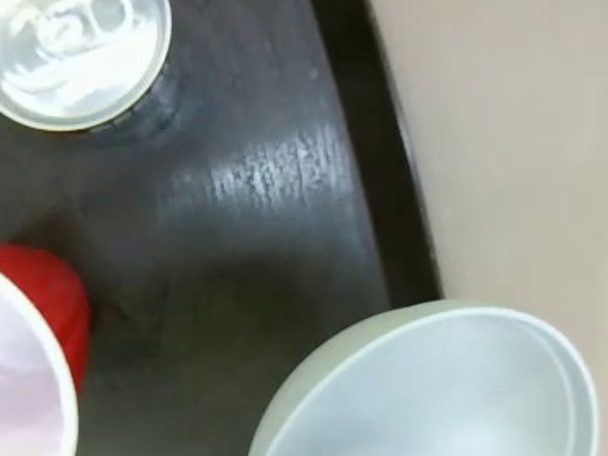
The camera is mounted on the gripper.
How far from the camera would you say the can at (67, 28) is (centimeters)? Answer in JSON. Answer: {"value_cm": 13.0}
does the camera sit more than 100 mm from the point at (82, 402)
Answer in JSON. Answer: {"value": true}
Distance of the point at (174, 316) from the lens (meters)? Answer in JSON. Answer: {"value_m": 0.257}
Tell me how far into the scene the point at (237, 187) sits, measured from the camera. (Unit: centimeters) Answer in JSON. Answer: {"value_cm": 25.5}
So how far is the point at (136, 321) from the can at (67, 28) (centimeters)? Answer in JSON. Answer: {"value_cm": 15.5}
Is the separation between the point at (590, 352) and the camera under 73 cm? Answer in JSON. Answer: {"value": true}
